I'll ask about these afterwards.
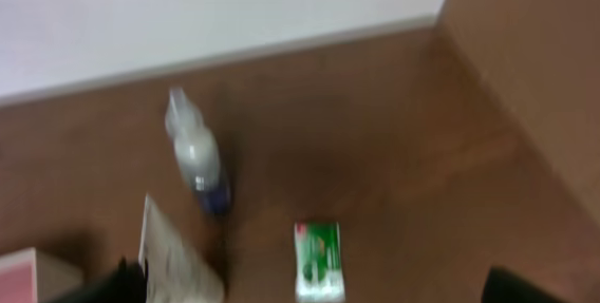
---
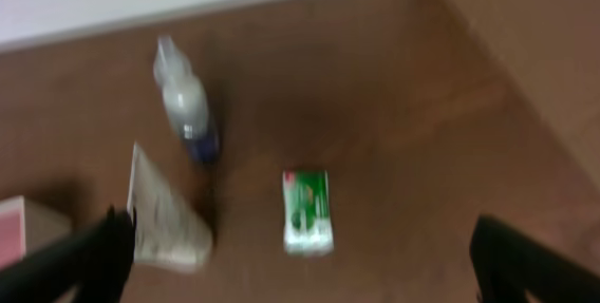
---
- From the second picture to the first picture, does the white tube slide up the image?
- No.
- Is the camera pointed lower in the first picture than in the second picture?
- No.
